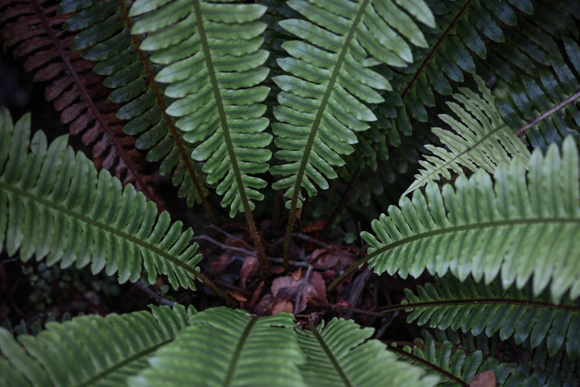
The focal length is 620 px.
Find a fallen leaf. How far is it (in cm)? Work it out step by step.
Location: (293, 288)
Opposite edges: (272, 288), (325, 290)
Size in pixels = sqrt((325 - 272)**2 + (290 - 288)**2) = 53 px
Actual size ~ 6.9 cm
Distance = focal length * actual size / size in pixels = 620 * 6.9 / 53 = 80.7 cm
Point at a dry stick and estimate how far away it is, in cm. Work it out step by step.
Location: (246, 251)
Opposite edges: (192, 237), (306, 266)
Size in pixels = sqrt((306 - 192)**2 + (266 - 237)**2) = 118 px
Actual size ~ 15.5 cm
Distance = focal length * actual size / size in pixels = 620 * 15.5 / 118 = 81.4 cm
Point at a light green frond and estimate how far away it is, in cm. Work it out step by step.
Location: (470, 139)
Opposite edges: (403, 194), (499, 115)
Size in pixels = sqrt((499 - 403)**2 + (194 - 115)**2) = 124 px
Actual size ~ 14.7 cm
Distance = focal length * actual size / size in pixels = 620 * 14.7 / 124 = 73.5 cm
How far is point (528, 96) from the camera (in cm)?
77.0
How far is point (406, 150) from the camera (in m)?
0.834
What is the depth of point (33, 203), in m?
0.609
